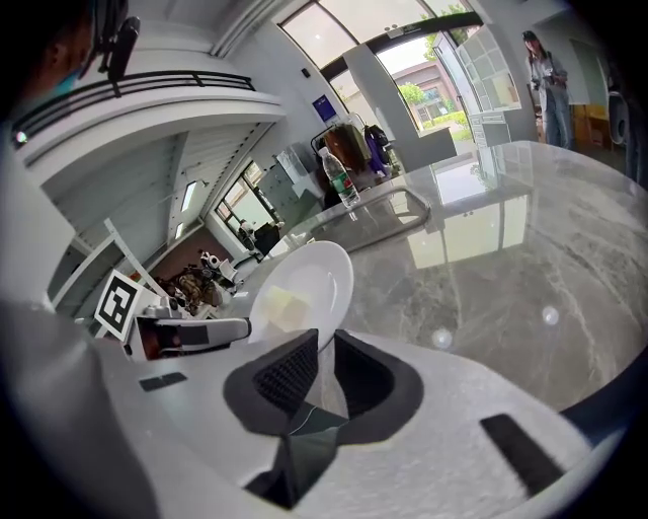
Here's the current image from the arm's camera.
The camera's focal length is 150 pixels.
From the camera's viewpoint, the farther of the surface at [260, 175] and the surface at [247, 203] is the surface at [247, 203].
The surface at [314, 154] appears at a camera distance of 9 feet.
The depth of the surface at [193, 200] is 12 feet.
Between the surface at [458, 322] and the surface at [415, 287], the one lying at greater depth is the surface at [415, 287].
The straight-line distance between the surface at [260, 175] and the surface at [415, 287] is 15 feet.
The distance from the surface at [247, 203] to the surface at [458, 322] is 18 feet.
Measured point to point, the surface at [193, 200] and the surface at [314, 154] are 12 feet apart.
